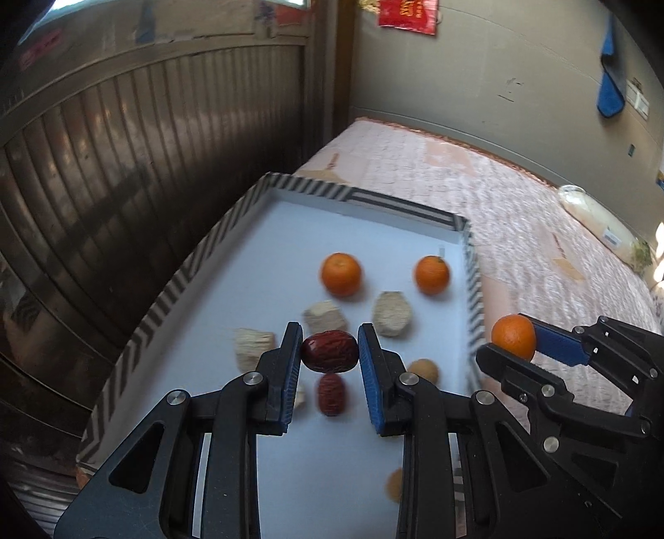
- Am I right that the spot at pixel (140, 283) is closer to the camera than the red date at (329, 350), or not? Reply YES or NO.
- NO
